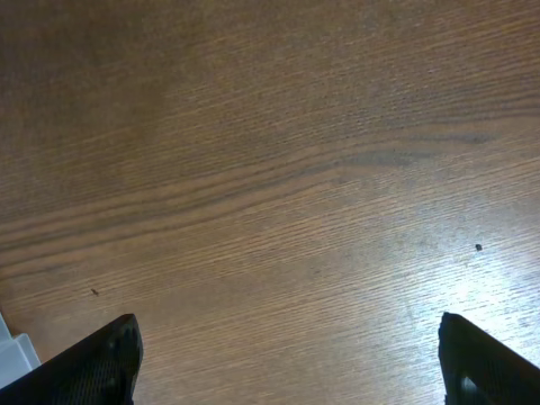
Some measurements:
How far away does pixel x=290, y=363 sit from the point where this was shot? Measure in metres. 0.253 metres
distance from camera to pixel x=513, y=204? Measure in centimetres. 23.6 centimetres
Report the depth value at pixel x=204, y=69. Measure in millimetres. 224 millimetres
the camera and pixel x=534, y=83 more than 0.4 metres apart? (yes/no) no
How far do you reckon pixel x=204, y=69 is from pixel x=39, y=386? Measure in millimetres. 197 millimetres
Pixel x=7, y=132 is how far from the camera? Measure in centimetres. 23.0 centimetres
